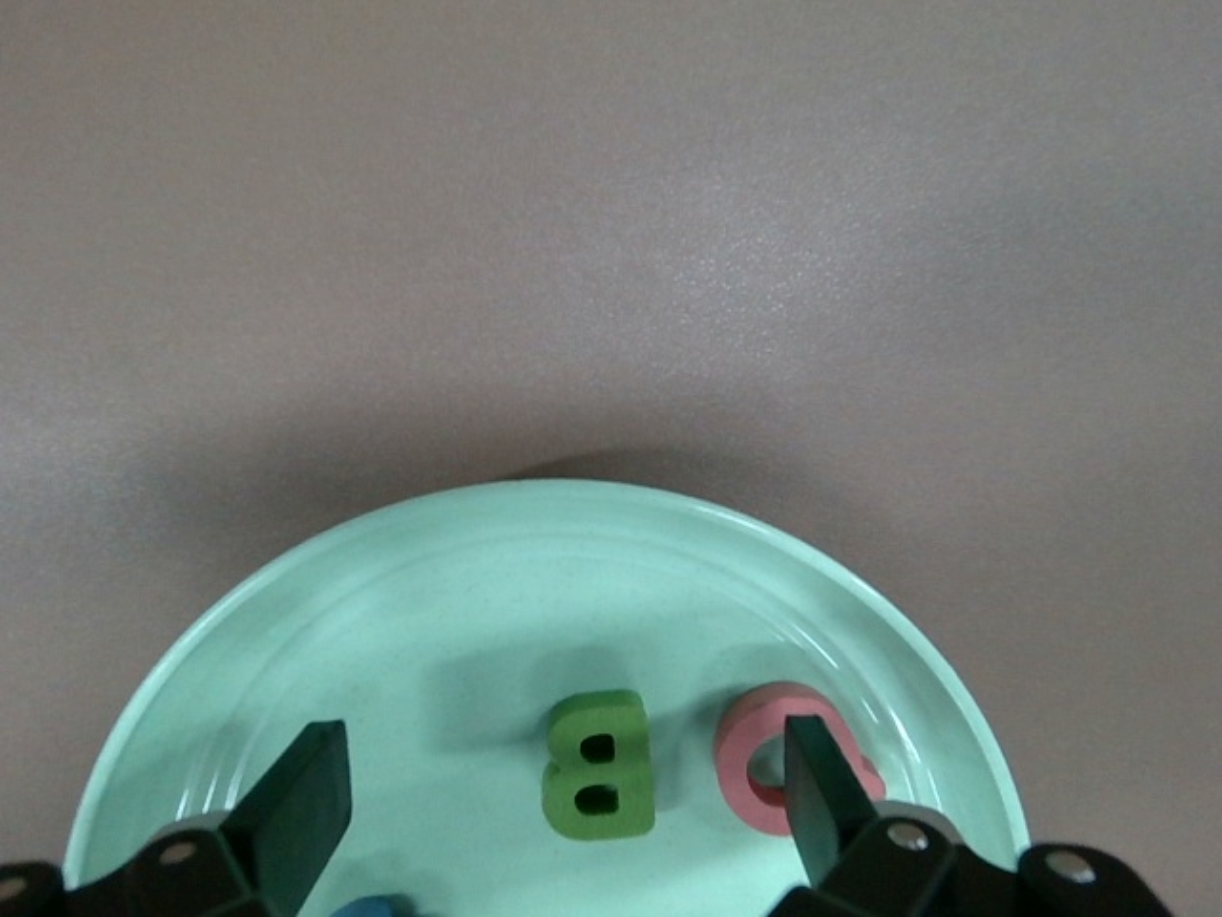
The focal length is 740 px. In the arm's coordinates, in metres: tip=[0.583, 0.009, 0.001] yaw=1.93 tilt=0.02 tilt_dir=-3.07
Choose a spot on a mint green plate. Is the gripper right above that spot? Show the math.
Mint green plate: at (434, 621)
Where the gripper would land: (566, 730)
Offset right in the image ≈ -0.029 m
Offset up in the image ≈ 0.025 m
Image right, in the arm's axes = (cos(yaw), sin(yaw)) = (cos(1.93), sin(1.93)) = (-0.352, 0.936)
Image up, in the arm's axes = (-sin(yaw), cos(yaw)) = (-0.936, -0.352)
Move = offset right × image right + offset up × image up = -0.029 × (-0.352, 0.936) + 0.025 × (-0.936, -0.352) = (-0.013, -0.036) m
Goal = tip + move = (0.583, 0.009) + (-0.013, -0.036) = (0.570, -0.027) m
Length of the move = √((-0.013)² + (-0.036)²) = 0.038 m
Lined up (within 0.02 m)? 0.038 ≥ 0.02, so no
